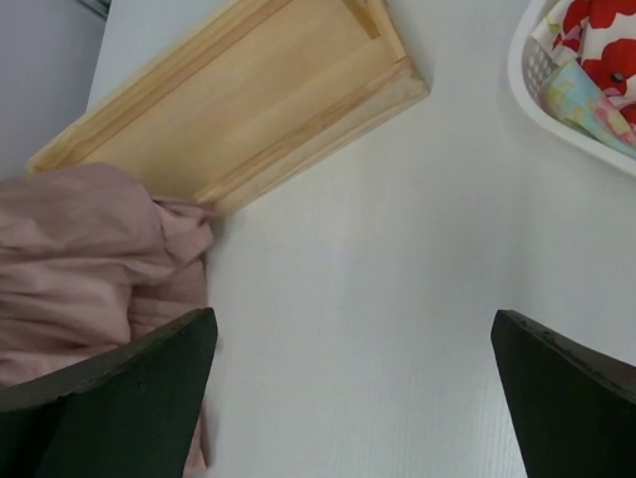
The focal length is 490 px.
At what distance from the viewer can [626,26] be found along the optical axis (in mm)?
333

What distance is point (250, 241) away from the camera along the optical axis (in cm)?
56.8

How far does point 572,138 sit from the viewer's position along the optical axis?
13.06 inches

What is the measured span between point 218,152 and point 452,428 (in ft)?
1.346

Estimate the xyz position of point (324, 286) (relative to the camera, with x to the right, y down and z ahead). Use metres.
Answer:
(0.006, 0.047, 0.507)

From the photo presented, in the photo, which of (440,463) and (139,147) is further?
(139,147)

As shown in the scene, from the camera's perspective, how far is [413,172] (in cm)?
48.1

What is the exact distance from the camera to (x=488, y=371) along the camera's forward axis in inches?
16.10

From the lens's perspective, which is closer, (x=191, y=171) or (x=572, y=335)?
(x=572, y=335)

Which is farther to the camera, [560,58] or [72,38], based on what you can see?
[72,38]

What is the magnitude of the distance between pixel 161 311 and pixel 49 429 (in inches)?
19.50

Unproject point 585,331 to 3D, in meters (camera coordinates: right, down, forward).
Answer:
(0.212, 0.073, 0.376)

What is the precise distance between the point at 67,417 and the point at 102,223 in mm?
467

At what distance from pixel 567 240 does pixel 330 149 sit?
253 millimetres

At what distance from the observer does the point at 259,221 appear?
567 mm

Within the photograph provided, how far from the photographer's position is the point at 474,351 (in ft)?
1.372

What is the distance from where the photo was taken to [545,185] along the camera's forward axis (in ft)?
1.356

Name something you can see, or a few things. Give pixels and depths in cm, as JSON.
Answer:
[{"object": "white basket", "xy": [528, 59], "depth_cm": 36.8}]
